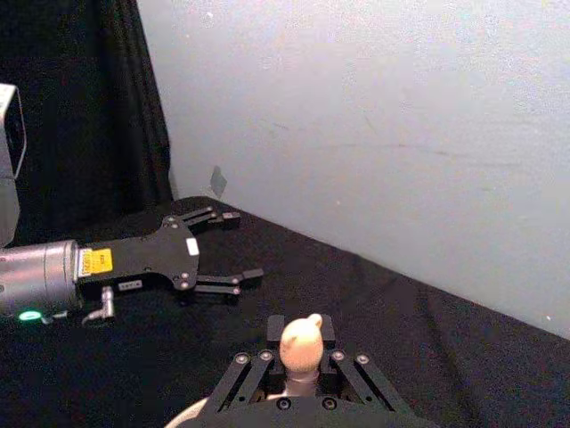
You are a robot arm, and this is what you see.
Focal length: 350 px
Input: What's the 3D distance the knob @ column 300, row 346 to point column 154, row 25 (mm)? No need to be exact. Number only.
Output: 851
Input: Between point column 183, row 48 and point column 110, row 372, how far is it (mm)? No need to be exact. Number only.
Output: 625
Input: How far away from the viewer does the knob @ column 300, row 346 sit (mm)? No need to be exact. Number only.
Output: 128
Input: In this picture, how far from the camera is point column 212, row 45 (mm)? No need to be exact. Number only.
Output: 651
